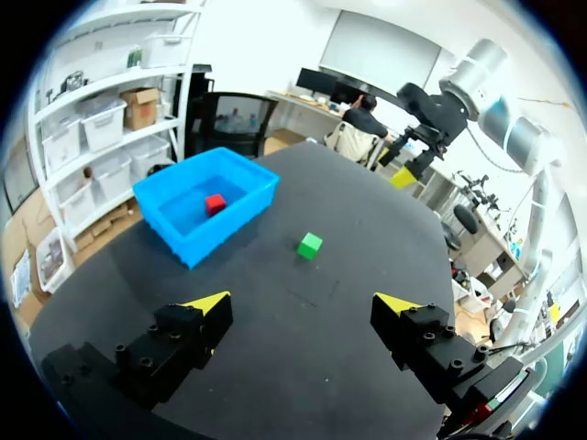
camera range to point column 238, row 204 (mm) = 274
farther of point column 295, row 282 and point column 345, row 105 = point column 345, row 105
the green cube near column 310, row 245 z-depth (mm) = 321
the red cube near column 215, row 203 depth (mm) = 314
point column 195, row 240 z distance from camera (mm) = 226
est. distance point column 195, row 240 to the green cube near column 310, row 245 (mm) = 181
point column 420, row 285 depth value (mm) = 373
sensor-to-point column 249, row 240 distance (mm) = 323
